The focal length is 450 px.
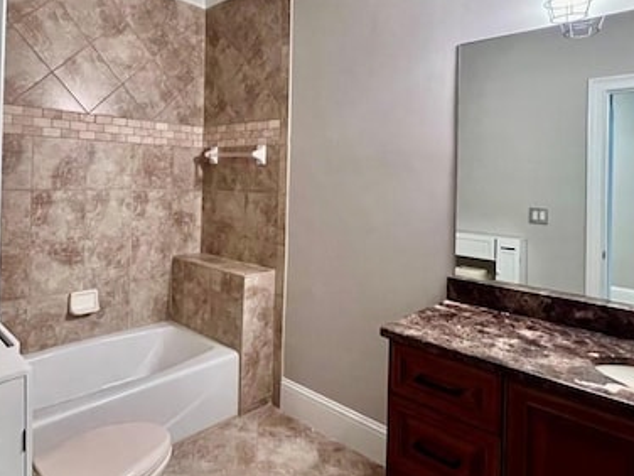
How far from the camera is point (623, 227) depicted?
1.66m

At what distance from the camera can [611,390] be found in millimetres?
1234

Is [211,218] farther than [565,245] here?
Yes

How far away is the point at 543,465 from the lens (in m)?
1.34

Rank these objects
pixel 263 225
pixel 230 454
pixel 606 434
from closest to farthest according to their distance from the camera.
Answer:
pixel 606 434, pixel 230 454, pixel 263 225

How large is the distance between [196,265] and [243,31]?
1469mm

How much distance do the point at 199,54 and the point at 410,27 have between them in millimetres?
1501

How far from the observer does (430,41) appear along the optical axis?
6.37 feet

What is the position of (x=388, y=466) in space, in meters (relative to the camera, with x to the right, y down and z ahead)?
(0.22, 0.73, 1.65)

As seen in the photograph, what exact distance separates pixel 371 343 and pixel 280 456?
0.67 meters

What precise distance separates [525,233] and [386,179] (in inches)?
23.7

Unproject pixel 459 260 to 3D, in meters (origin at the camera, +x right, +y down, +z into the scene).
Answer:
(0.56, 0.07, 1.95)

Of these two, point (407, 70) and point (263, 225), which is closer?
point (407, 70)

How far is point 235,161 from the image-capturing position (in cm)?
276

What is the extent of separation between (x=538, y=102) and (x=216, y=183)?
1.86 m

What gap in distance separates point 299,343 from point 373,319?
502 mm

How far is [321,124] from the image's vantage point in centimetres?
233

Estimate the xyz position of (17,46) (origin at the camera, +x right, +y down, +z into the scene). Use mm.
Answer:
(-1528, -971, 2018)

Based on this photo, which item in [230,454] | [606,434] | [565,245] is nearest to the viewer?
[606,434]

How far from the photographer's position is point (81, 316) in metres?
2.48

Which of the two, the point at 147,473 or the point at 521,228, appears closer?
the point at 147,473

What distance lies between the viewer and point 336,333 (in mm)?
2384

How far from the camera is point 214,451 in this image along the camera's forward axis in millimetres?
2247
